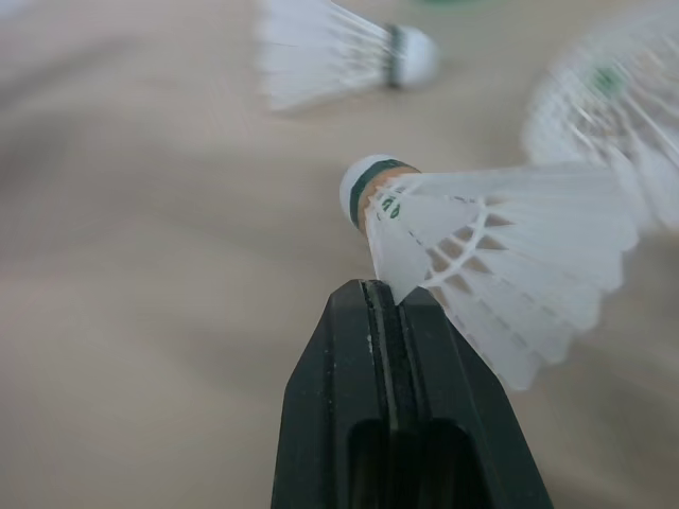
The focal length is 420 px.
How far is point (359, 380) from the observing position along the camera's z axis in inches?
2.42

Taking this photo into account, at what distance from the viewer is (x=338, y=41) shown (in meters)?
0.187

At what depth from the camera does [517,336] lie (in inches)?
4.05

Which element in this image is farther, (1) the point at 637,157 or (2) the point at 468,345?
(1) the point at 637,157

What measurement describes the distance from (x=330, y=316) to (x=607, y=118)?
0.135 meters

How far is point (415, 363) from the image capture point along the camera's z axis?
6.4cm

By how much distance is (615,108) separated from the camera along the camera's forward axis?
0.147 metres

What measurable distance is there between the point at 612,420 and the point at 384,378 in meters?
0.061

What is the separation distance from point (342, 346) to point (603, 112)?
0.142m

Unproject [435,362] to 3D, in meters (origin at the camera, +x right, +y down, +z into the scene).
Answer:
(0.014, 0.017, 0.064)

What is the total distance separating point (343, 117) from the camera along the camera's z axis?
199 mm

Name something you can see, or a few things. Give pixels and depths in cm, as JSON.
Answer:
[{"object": "shuttlecock", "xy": [488, 255], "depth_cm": 11.5}]

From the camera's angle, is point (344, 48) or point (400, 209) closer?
point (400, 209)

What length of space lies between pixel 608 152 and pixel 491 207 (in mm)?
52

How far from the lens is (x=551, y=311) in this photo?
0.343ft

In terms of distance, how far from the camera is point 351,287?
8.5 centimetres

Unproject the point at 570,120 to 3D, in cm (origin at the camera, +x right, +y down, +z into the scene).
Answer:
(8.5, -5.0, 15.4)

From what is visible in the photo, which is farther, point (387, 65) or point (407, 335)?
point (387, 65)
